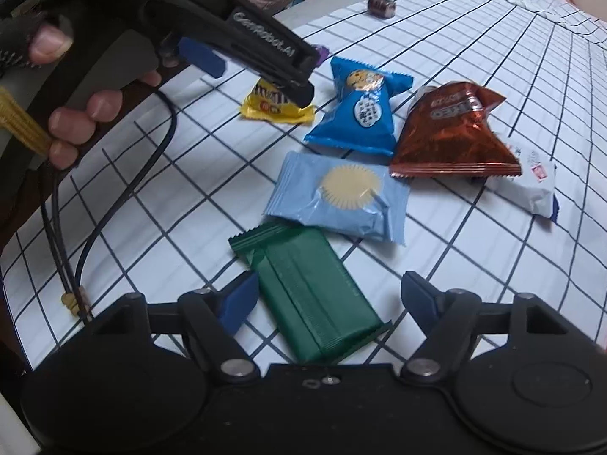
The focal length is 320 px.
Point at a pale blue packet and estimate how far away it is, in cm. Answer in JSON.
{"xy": [318, 191], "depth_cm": 18.9}
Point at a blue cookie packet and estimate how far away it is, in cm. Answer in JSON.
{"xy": [360, 122], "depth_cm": 21.3}
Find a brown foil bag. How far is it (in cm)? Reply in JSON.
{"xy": [447, 137], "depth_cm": 19.5}
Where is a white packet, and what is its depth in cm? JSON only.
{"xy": [529, 191], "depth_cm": 19.9}
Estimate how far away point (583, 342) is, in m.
0.053
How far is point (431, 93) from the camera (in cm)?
21.4
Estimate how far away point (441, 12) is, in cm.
40.0
